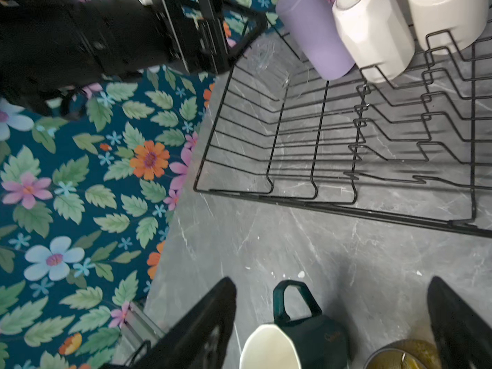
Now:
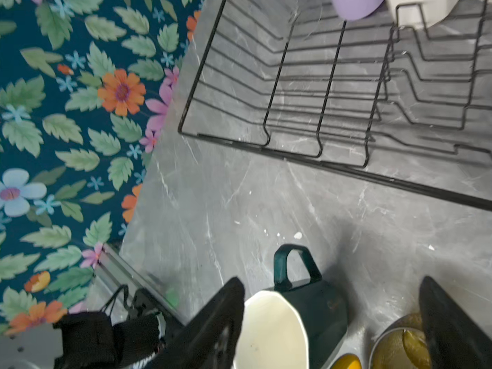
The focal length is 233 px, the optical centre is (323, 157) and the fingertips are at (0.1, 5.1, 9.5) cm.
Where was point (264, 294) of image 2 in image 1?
[265, 328]
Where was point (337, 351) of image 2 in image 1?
out of view
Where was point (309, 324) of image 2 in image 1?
[303, 354]
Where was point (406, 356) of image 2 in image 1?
out of view
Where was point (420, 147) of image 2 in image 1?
[397, 180]
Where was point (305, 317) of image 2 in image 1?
[300, 348]
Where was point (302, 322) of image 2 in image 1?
[296, 352]
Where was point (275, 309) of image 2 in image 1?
[278, 346]
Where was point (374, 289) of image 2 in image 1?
[372, 320]
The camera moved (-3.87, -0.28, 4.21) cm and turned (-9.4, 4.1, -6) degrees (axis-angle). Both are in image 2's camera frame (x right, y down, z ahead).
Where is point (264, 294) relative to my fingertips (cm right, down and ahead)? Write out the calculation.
In image 1: (265, 328)
Lens distortion: small
With the camera's turn undone = (265, 328) rotated by (9.4, -4.1, 6) degrees = (239, 271)
Disparity in x = 239 - 264 = -25 px
Pixels from centre = 239 - 323 = -84 px
Depth = (focal length * move right - pixels from centre * move ahead) / disparity = (233 * (-3.87) - (-84) * 4.21) / (-25) = (-901.71 - (-353.64)) / (-25) = -548.07 / (-25) = 21.9 cm
Right of the camera ~ -5.6 cm
Down from the camera ~ 12.1 cm
From the fingertips = (right, down, depth) - fingertips = (-5.6, 12.1, 21.9) - (0.1, 5.1, 9.5) = (-5.7, 7.0, 12.4) cm
Would the fingertips close on that exact spot? no
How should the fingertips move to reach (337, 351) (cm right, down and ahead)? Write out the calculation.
In image 1: out of view, so can't triangulate
Depth by eye ~ 23.2 cm
Right of the camera ~ 1.3 cm
Down from the camera ~ 18.1 cm
From the fingertips = (right, down, depth) - fingertips = (1.3, 18.1, 23.2) - (0.1, 5.1, 9.5) = (1.2, 13.0, 13.7) cm
Would the fingertips close on that exact spot? no
